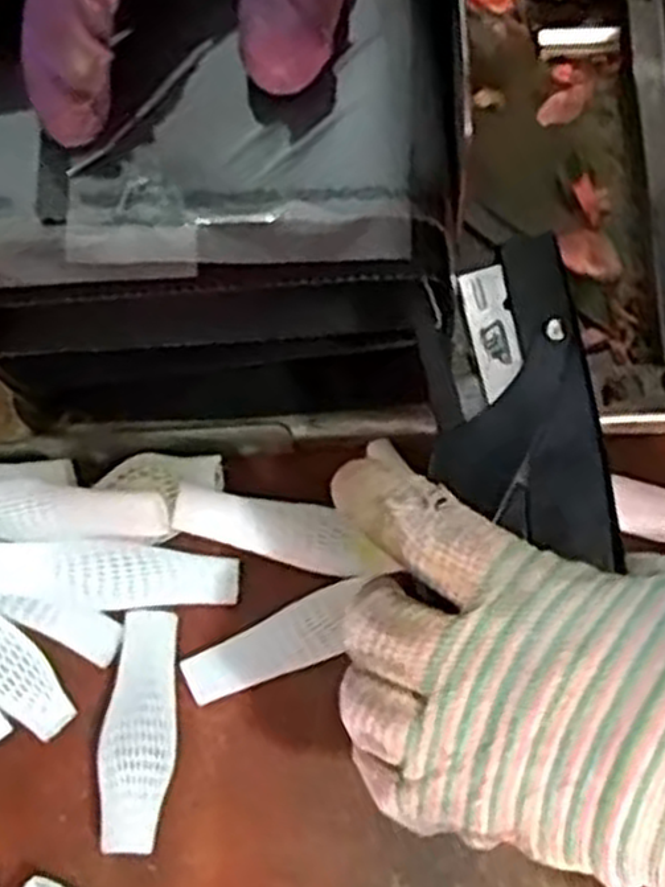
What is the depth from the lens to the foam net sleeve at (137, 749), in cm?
37.3
